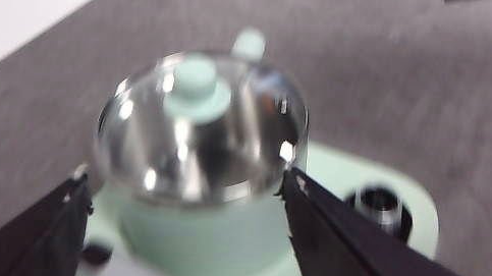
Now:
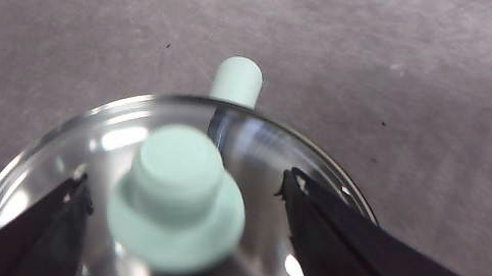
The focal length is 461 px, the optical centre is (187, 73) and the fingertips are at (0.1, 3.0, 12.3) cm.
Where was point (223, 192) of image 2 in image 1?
[219, 84]
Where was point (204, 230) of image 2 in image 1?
[210, 104]
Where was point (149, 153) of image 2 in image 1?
[181, 71]
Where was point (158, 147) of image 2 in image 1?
[186, 69]
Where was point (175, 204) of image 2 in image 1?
[194, 90]
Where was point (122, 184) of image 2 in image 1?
[171, 91]
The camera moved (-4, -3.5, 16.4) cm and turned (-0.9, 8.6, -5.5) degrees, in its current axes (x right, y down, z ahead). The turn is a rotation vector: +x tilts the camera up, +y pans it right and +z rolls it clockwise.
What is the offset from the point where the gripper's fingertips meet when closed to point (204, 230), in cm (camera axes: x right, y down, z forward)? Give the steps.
In image 1: (210, 104)
Lens distortion: small
Without the rotation = (210, 104) rotated by (0.9, -8.6, 5.5) degrees = (138, 96)
Disparity in y = 96 - 230 = -134 px
Pixels from centre = 96 - 73 = 23 px
Depth = (focal length * move down - pixels from centre * move ahead) / disparity = (461 * (-3.5) - 23 * 16.4) / (-134) = (-1613.5 - 377.2) / (-134) = -1990.7 / (-134) = 14.9 cm
Right of the camera = (x - centre x) * depth / focal length = (204 - 187) * 14.9 / 461 = 0.5 cm
Down from the camera = (y - centre y) * depth / focal length = (230 - 73) * 14.9 / 461 = 5.1 cm
From the fingertips = (right, down, depth) - fingertips = (0.5, 5.1, 14.9) - (0.1, 3.0, 12.3) = (0.4, 2.1, 2.6) cm
Is that point where the fingertips would close? no
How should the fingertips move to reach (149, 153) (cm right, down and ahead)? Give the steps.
In image 1: (181, 71)
Lens distortion: small
Without the rotation = (181, 71) rotated by (0.9, -8.6, 5.5) degrees = (112, 60)
Disparity in y = 60 - 153 = -93 px
Pixels from centre = 60 - 73 = -13 px
Depth = (focal length * move down - pixels from centre * move ahead) / disparity = (461 * (-3.5) - (-13) * 16.4) / (-93) = (-1613.5 - (-213.2)) / (-93) = -1400.3 / (-93) = 15.1 cm
Right of the camera = (x - centre x) * depth / focal length = (149 - 187) * 15.1 / 461 = -1.2 cm
Down from the camera = (y - centre y) * depth / focal length = (153 - 73) * 15.1 / 461 = 2.6 cm
From the fingertips = (right, down, depth) - fingertips = (-1.2, 2.6, 15.1) - (0.1, 3.0, 12.3) = (-1.3, -0.4, 2.8) cm
Is that point where the fingertips would close? no
